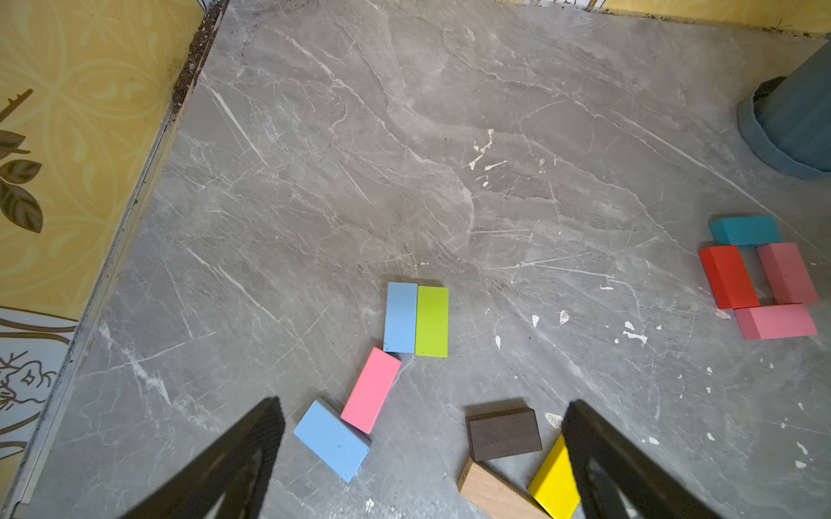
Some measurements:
Input: Turning the picture a quarter turn counterclockwise, is the lime-green block at [434, 296] then below or above the red block at [728, 276]?
Output: Below
Input: Measuring each object's horizontal distance from the right edge of the image, which is farther, the sky-blue block at [330, 437] or the yellow block at [552, 487]?
Output: The sky-blue block
Input: Suppose the sky-blue block at [330, 437] and the red block at [728, 276] swapped positions. From the camera's view, which side of the red block at [728, 276] would the sky-blue block at [330, 437] sit on, left or right?
Output: Right
